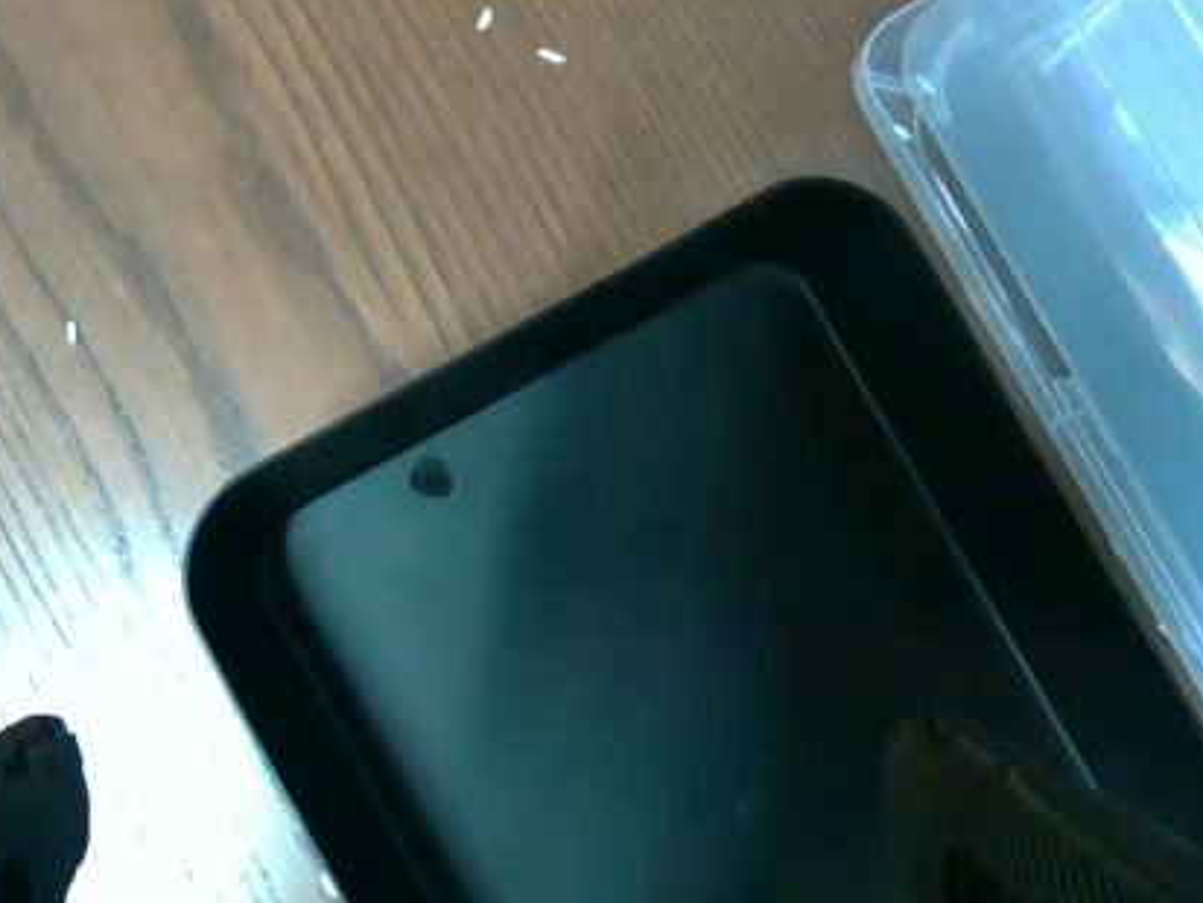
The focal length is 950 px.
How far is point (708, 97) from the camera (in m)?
0.271
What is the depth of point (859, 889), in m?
0.250
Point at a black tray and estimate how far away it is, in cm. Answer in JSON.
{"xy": [684, 545], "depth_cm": 25.5}
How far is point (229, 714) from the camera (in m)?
0.246
